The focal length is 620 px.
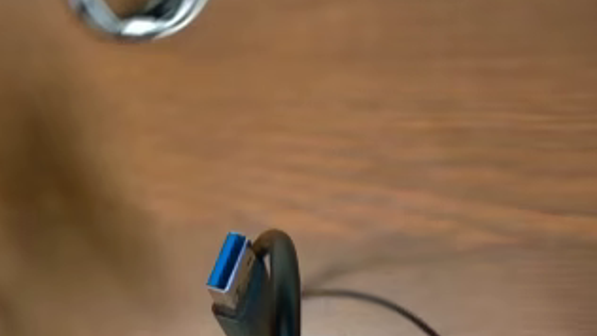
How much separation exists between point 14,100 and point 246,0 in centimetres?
22.4

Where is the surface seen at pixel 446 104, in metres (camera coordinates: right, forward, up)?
(0.104, 0.441, 0.045)

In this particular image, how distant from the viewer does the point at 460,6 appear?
447mm

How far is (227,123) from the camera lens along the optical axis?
1.569 ft

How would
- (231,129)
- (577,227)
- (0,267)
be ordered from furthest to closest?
(0,267) > (231,129) > (577,227)

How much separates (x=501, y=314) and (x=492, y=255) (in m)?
0.040

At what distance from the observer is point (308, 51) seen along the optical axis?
47.0cm

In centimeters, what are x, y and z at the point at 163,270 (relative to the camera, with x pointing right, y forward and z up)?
(-10.7, 47.7, -8.1)

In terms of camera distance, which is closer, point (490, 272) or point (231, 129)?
point (490, 272)

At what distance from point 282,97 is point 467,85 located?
13.5 centimetres

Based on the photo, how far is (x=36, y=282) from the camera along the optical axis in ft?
1.646

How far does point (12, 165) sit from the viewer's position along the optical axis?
0.520 meters

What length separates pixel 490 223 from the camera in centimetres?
42.5

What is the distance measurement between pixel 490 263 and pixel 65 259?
333 mm

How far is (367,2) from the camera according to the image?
463 mm

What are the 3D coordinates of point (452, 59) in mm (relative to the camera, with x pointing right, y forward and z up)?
(109, 444, 77)

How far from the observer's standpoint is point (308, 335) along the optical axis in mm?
445

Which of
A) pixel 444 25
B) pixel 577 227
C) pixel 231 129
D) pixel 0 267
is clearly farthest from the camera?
pixel 0 267

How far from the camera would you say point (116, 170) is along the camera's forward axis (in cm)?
49.6

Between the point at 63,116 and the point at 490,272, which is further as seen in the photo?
the point at 63,116

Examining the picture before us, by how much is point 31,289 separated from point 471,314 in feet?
1.155

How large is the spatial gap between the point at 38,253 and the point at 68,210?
4.6 centimetres

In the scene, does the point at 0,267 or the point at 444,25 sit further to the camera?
the point at 0,267
